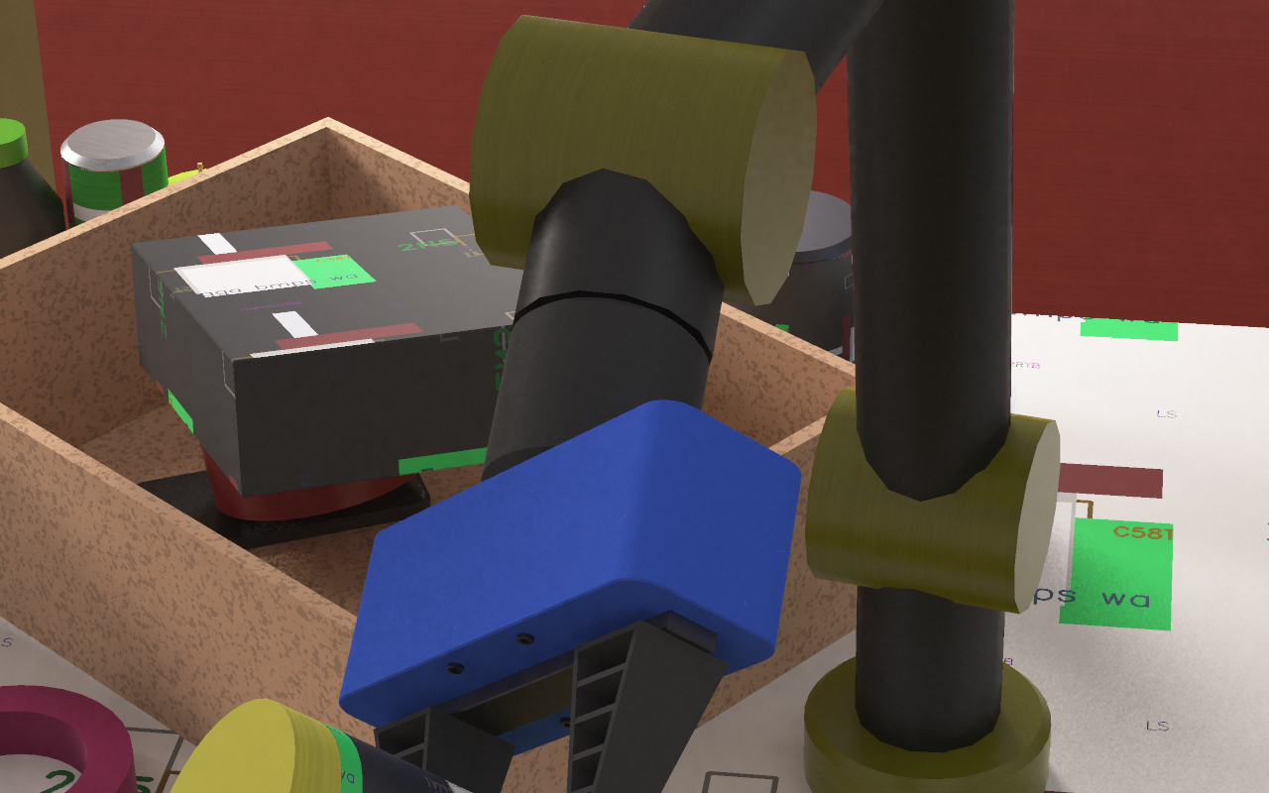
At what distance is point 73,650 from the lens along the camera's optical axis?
1.591 m

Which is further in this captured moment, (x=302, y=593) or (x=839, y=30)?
(x=302, y=593)

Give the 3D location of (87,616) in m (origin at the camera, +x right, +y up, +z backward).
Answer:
(-0.249, -0.100, -1.568)

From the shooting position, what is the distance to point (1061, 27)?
6.973 ft

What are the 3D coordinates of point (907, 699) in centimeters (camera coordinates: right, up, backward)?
(11.6, -12.8, -145.8)

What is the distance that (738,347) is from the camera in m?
1.626

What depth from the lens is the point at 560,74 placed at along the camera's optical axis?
106.3 cm

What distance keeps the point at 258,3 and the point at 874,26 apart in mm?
993

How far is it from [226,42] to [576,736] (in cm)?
132.8

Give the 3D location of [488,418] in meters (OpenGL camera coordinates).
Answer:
(-0.064, -0.010, -1.513)

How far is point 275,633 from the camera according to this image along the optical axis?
1453 millimetres

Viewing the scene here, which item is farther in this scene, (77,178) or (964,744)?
(77,178)

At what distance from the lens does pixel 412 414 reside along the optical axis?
59.06 inches

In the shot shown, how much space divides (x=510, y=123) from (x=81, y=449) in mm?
741

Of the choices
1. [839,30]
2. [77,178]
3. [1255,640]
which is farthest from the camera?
[77,178]

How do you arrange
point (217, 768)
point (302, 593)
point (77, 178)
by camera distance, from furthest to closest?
point (77, 178) > point (302, 593) > point (217, 768)

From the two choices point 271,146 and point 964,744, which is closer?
point 964,744

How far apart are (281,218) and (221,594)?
37.2 cm

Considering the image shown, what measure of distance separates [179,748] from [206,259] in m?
0.238

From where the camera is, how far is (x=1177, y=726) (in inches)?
60.69

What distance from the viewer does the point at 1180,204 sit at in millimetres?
2176

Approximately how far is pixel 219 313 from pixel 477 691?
1.823 feet

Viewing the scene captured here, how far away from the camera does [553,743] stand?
1.474m
